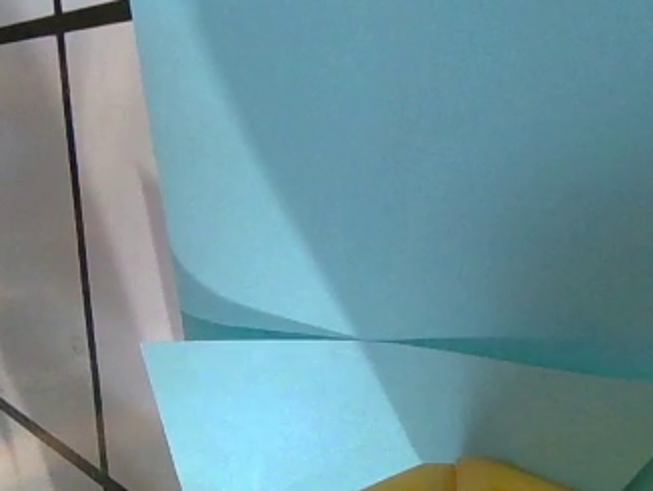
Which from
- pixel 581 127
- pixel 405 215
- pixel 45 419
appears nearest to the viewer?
pixel 581 127

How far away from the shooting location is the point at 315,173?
0.346 feet

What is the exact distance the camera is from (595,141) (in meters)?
0.07

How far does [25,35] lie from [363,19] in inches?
4.54

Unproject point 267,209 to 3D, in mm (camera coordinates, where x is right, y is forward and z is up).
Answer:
(-8, 115, 5)

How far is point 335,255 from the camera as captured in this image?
0.10 metres

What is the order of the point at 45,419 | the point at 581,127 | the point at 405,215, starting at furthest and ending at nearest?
1. the point at 45,419
2. the point at 405,215
3. the point at 581,127

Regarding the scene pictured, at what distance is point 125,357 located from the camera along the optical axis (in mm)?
168

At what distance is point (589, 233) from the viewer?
7.5 centimetres

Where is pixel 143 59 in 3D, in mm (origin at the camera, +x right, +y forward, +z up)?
(-31, 138, 32)

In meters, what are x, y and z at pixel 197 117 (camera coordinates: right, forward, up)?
(-0.020, 0.126, 0.020)

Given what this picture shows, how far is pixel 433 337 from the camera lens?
93 mm

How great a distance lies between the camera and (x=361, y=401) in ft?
0.34

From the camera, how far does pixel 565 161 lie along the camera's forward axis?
7.6 centimetres

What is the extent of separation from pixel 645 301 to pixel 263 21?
0.07m

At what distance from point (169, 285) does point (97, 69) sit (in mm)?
45

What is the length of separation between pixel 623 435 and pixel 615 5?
4.1 cm

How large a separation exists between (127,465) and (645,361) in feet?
0.43

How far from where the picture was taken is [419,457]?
0.323 feet

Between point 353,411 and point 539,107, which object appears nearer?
point 539,107

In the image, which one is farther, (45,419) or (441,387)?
(45,419)

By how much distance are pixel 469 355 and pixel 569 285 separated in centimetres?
1.6
